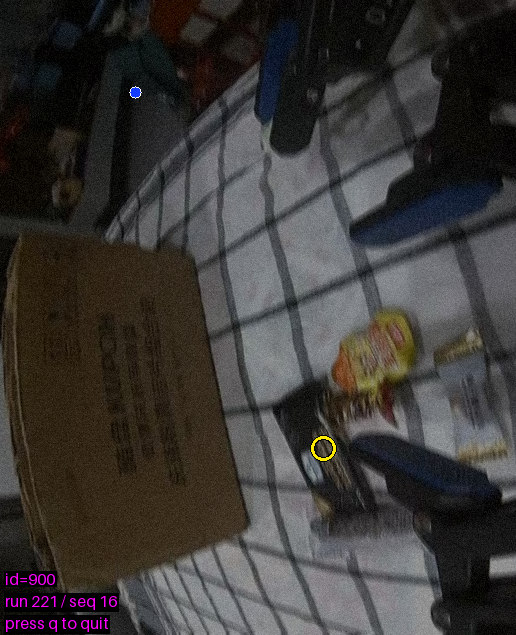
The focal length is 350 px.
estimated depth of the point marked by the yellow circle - 178 mm
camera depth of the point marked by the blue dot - 2519 mm
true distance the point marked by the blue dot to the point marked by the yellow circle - 3374 mm
